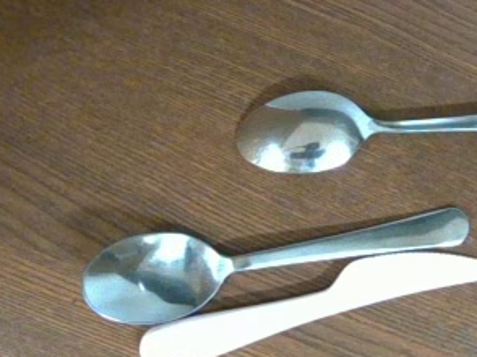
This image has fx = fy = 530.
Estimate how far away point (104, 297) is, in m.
0.237
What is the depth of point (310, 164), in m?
0.266
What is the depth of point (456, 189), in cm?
27.5
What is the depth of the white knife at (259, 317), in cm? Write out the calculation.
Actual span ≈ 16.6 cm
Edges: (139, 353), (463, 256)
Span in pixels = √((463 - 139)² + (353 - 256)²) = 338 px
Depth = focal length · actual span / span in pixels = 530 · 16.6 / 338 = 26.0 cm
